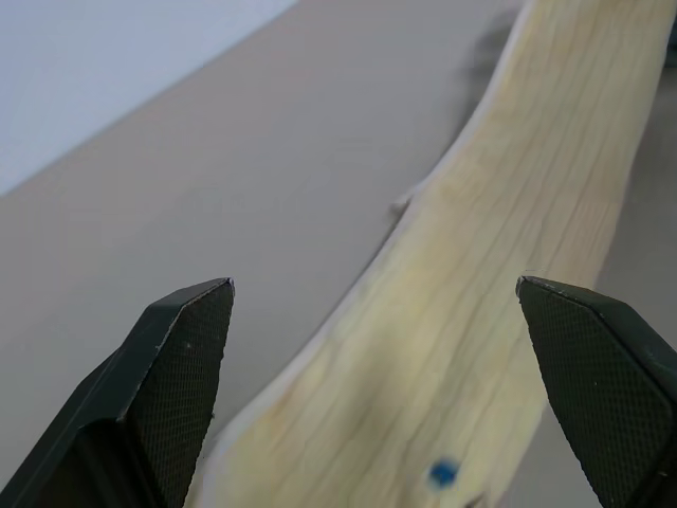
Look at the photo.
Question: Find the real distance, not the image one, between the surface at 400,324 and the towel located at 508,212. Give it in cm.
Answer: 9 centimetres

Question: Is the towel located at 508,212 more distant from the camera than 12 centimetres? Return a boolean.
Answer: true

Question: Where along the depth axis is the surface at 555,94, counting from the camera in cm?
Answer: 28 centimetres

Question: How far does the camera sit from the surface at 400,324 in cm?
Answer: 19 centimetres

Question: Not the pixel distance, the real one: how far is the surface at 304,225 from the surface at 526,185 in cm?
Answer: 13 centimetres

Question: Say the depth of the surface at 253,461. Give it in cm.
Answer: 16 centimetres

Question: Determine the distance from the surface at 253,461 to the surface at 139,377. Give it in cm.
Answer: 12 centimetres

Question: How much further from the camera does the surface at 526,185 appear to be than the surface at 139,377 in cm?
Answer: 18 centimetres

